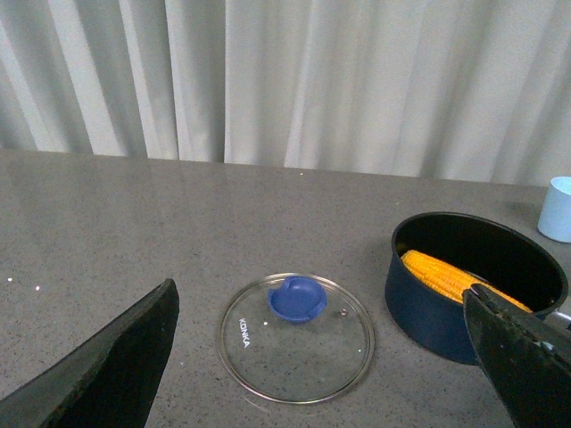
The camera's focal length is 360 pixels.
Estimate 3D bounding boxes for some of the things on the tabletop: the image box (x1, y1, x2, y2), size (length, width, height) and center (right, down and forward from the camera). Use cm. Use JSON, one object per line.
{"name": "glass pot lid", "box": [217, 274, 375, 404], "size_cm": [16.4, 15.9, 5.6], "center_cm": [1.3, 10.5, 37.4]}

